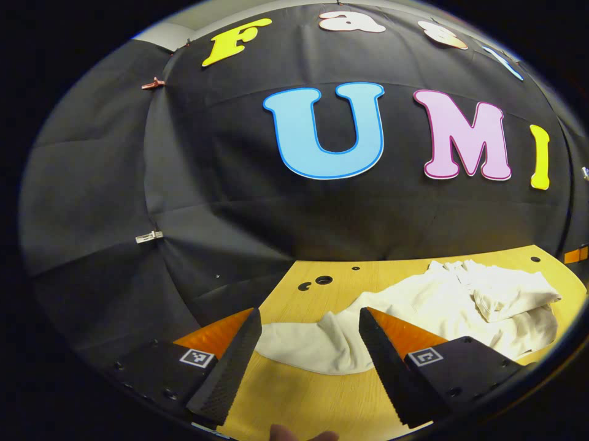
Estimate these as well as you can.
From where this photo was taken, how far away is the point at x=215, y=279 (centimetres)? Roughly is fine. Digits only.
70
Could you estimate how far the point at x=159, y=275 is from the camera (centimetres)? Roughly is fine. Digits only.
55
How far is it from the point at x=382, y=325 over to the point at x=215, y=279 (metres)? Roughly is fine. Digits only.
0.72
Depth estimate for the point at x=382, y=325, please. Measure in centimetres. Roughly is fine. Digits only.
10
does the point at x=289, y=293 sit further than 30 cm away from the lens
Yes
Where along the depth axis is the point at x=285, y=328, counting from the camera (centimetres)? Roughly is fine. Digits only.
39
